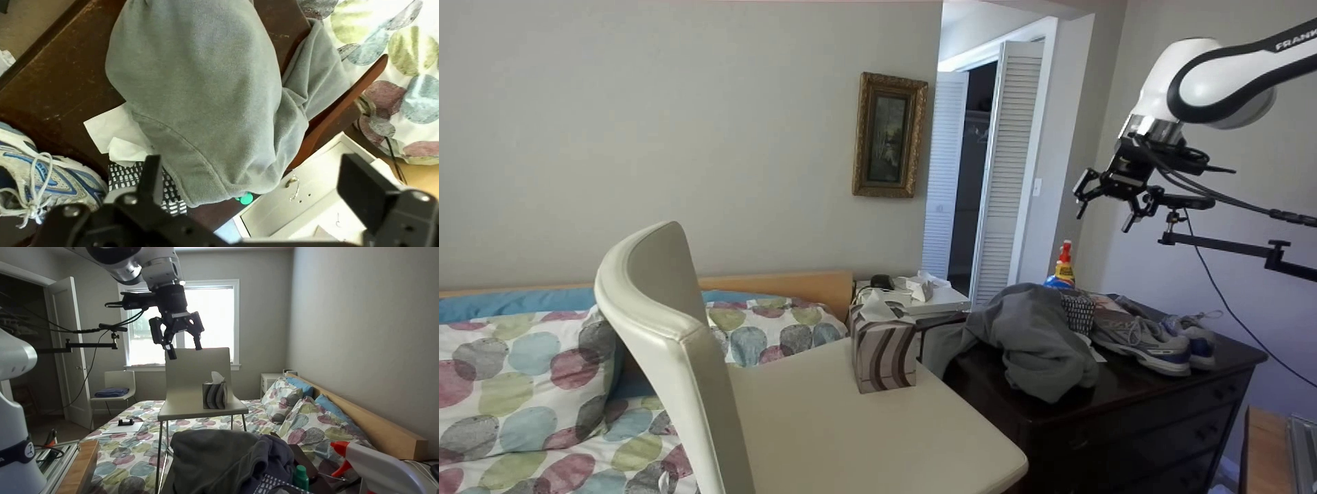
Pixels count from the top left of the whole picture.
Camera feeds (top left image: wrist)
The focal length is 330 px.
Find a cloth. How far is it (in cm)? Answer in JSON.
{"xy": [197, 73], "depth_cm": 42.4}
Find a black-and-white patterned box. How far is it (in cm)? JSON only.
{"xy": [125, 176], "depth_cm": 57.5}
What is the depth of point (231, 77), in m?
0.412
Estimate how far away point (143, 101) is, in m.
0.483
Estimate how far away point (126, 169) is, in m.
0.578
